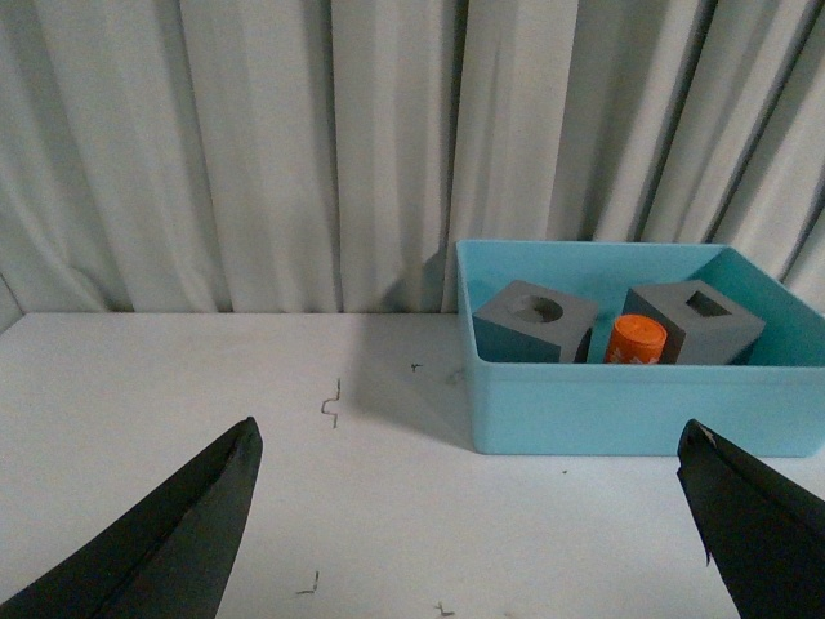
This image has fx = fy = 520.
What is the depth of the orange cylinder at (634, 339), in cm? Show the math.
True size ≈ 4.5 cm
Opposite edges: (610, 339), (665, 339)
Size in the image = 665 - 610 = 55 px
Depth = focal length * true size / size in the image = 520 * 4.5 / 55 = 42.5 cm
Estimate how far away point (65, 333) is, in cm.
59.2
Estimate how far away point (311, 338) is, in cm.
58.8
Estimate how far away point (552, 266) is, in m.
0.588
